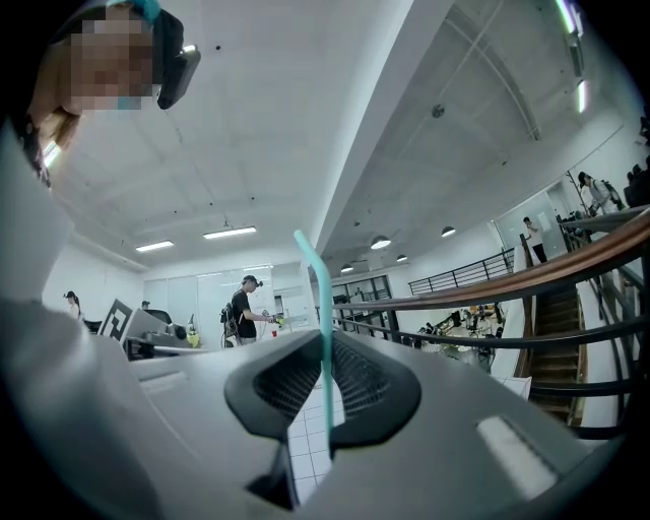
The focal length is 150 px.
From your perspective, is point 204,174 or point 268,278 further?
point 268,278

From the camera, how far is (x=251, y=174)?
2.720 meters

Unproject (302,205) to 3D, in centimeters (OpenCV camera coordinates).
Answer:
(-68.8, -137.5, 400.0)

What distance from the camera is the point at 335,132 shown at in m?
1.272

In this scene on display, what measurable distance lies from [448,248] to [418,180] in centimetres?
333.6

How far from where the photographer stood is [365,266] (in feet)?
20.992

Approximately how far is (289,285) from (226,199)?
2.854 metres

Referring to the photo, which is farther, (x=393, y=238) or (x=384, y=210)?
(x=393, y=238)

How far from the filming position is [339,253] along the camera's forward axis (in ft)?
22.619

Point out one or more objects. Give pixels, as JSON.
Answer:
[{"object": "straw", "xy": [325, 304]}]

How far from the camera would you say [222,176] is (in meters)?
2.533

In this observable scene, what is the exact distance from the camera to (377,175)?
319.1 cm

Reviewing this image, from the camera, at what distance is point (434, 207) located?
4700 millimetres

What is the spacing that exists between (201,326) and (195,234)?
2619 millimetres

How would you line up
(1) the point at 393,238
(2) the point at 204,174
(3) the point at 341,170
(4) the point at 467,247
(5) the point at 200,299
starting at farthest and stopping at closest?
(1) the point at 393,238 > (4) the point at 467,247 > (5) the point at 200,299 > (2) the point at 204,174 > (3) the point at 341,170

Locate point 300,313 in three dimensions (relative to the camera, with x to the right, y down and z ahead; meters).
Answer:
(-0.802, 1.671, 4.285)

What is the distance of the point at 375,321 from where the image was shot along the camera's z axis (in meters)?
7.452

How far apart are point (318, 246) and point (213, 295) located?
323.5 centimetres
